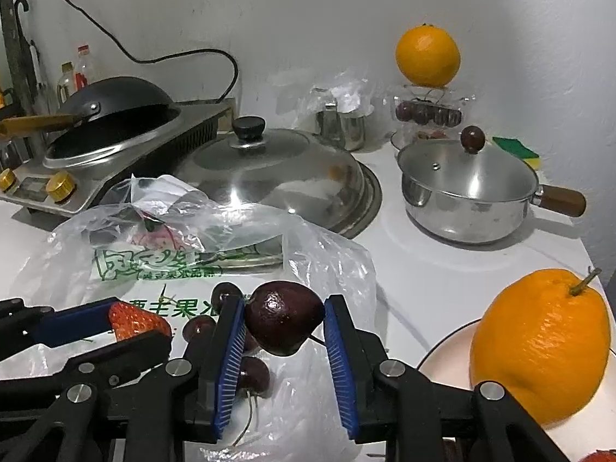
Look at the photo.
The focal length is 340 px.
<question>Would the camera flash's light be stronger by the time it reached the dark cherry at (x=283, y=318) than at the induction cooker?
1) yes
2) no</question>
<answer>1</answer>
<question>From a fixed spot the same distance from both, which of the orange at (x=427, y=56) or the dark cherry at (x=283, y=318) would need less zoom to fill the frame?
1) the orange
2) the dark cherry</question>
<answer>1</answer>
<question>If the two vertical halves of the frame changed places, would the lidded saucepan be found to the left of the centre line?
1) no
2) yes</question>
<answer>2</answer>
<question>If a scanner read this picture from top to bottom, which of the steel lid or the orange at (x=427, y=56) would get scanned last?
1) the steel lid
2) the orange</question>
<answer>1</answer>
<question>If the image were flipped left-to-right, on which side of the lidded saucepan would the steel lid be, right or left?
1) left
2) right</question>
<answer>2</answer>
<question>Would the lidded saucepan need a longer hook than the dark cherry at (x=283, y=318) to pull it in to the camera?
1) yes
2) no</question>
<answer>1</answer>
